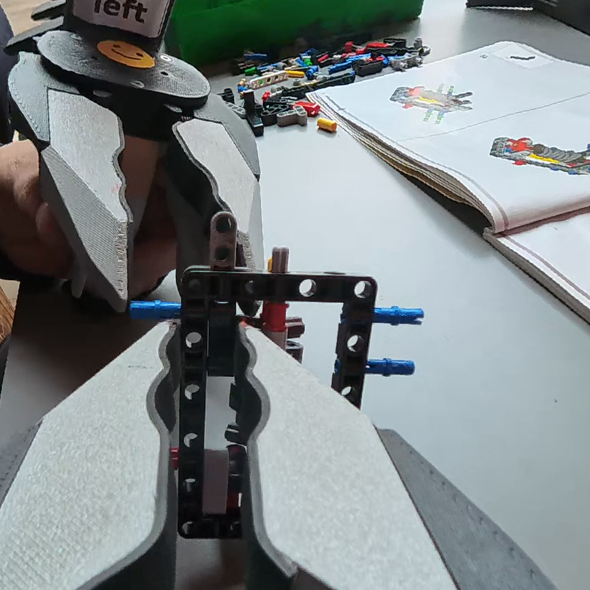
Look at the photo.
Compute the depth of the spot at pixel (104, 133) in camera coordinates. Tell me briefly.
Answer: Somewhere near 0.181 m.
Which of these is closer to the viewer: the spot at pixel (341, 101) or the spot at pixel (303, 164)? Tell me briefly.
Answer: Pretty sure it's the spot at pixel (303, 164).
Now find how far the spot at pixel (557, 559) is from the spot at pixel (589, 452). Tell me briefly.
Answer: roughly 0.048 m
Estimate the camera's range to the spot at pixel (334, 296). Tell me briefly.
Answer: Its depth is about 0.153 m.
